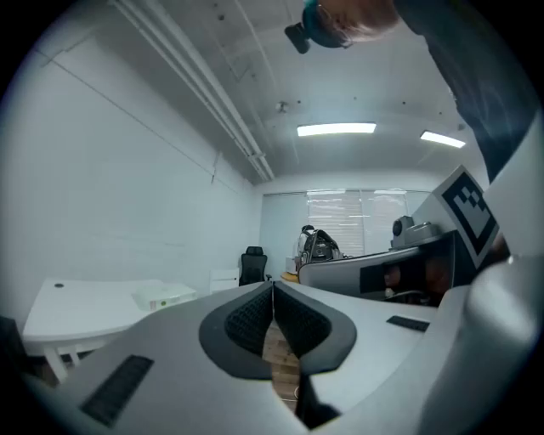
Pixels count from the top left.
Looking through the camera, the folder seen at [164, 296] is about 1.8 feet away.
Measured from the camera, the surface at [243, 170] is 9.2 feet away.
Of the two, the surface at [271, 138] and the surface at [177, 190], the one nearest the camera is the surface at [177, 190].
